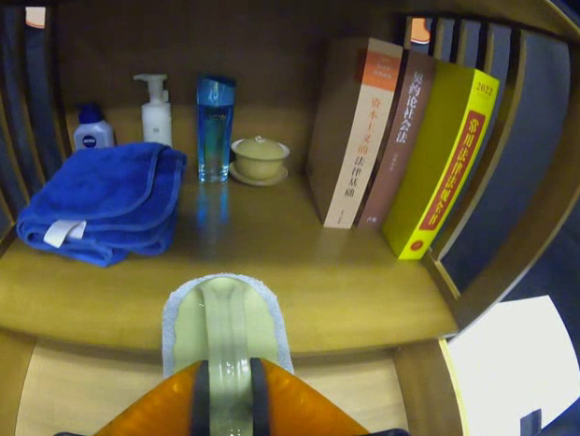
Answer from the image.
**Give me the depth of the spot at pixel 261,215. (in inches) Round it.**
16 inches

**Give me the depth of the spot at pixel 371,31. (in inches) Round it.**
15 inches

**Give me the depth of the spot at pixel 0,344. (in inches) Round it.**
8 inches

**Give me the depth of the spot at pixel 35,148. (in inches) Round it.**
12 inches

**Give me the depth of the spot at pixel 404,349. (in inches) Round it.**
14 inches

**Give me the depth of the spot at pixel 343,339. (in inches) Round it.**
11 inches

